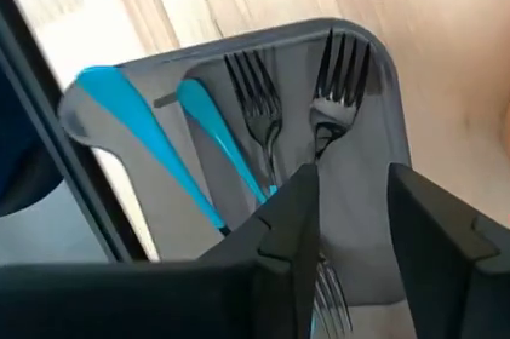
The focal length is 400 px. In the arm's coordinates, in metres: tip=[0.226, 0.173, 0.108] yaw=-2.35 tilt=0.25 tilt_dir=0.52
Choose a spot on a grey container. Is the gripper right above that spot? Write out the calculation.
Grey container: at (379, 111)
Spot straight below the gripper: (384, 95)
Offset right in the picture ~ -0.002 m
Offset up in the picture ~ -0.009 m
Picture right, in the arm's axes = (cos(yaw), sin(yaw)) = (cos(-2.35), sin(-2.35)) = (-0.703, -0.711)
Picture up, in the arm's axes = (-sin(yaw), cos(yaw)) = (0.711, -0.703)
Move = offset right * picture right + offset up * picture up = -0.002 * (-0.703, -0.711) + (-0.009) * (0.711, -0.703) = (-0.005, 0.008) m
Target = tip + move = (0.226, 0.173) + (-0.005, 0.008) = (0.221, 0.181) m
Distance to move = sqrt((-0.005)**2 + 0.008**2) = 0.009 m
Lined up (within 0.02 m)? 0.009 < 0.02, so yes
